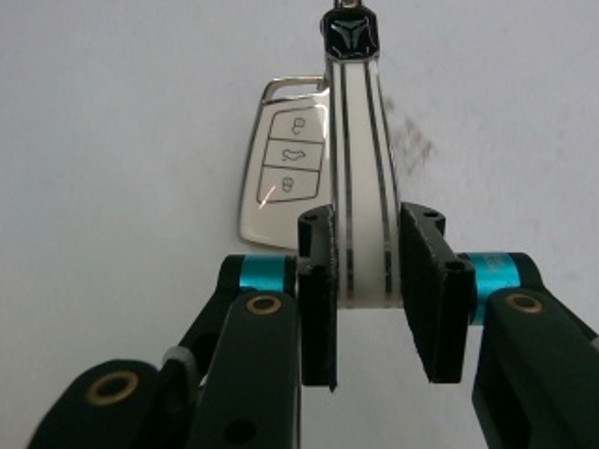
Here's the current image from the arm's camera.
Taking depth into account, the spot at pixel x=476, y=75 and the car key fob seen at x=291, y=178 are 117 millimeters apart.
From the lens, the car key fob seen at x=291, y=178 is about 187 millimeters away.
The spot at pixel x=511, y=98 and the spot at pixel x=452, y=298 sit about 173 millimeters from each other.
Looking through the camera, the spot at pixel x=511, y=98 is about 204 millimeters away.
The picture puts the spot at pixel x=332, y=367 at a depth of 82 millimeters.
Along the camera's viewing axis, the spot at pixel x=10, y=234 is 180 millimeters out.
